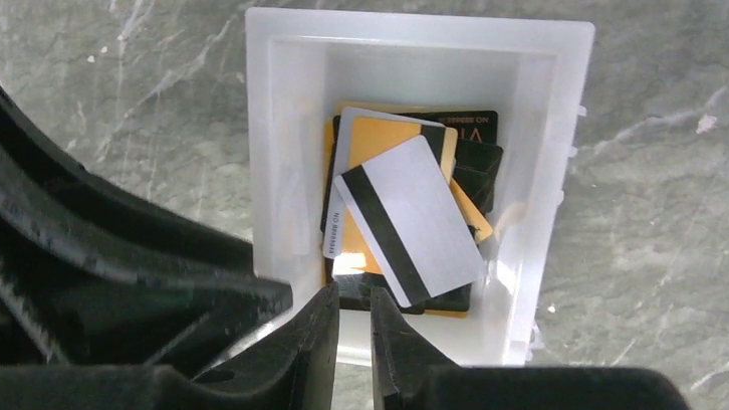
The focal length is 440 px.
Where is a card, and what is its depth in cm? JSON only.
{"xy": [416, 233], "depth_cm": 23.0}
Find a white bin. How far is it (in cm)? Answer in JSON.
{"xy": [501, 64], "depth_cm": 21.9}
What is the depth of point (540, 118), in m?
0.168
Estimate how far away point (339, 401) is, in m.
0.308
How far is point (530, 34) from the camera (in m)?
0.152
